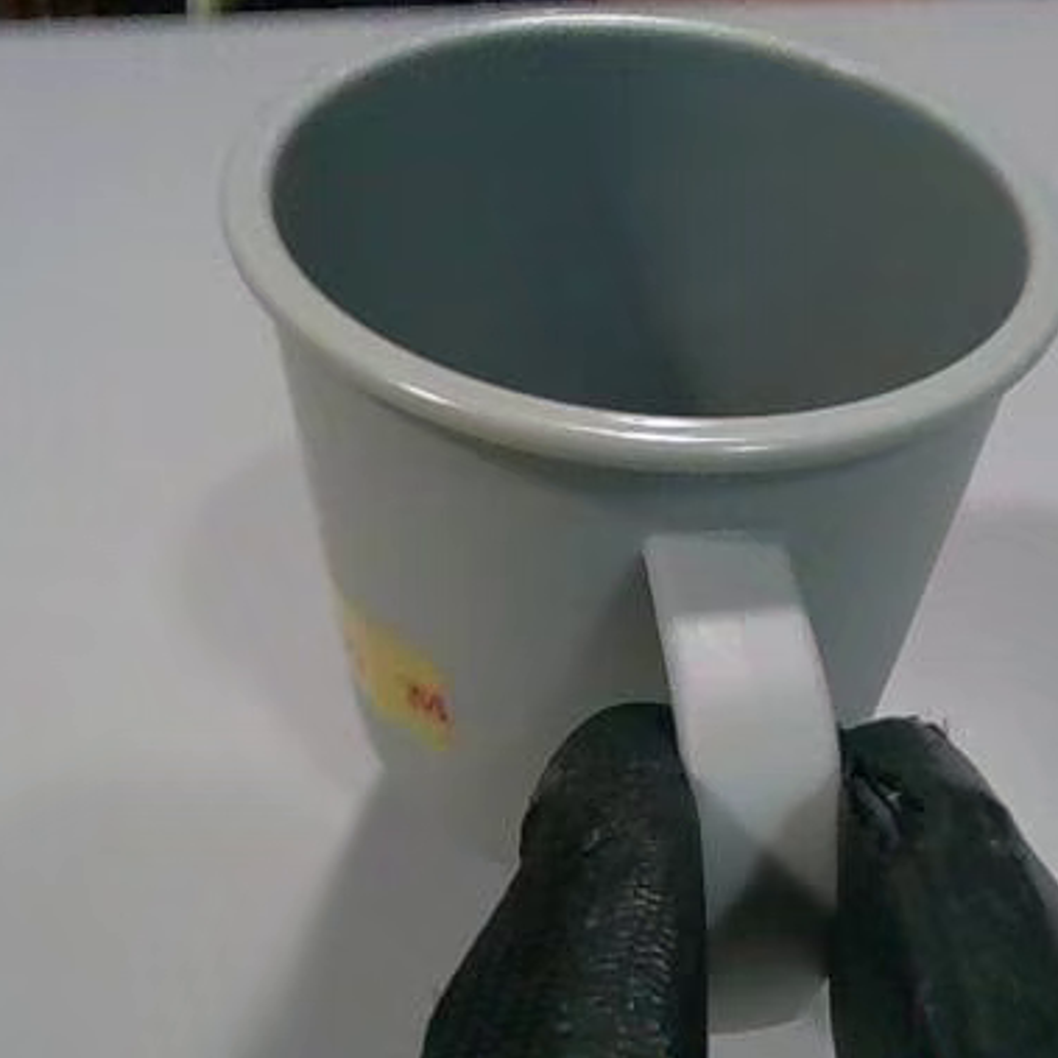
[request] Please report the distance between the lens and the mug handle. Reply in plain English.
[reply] The mug handle sits about 3.2 inches away.
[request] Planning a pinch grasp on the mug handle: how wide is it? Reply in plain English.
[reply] The mug handle: about 0.4 inches.
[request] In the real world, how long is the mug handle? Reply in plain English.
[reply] I'd say 1.5 inches.
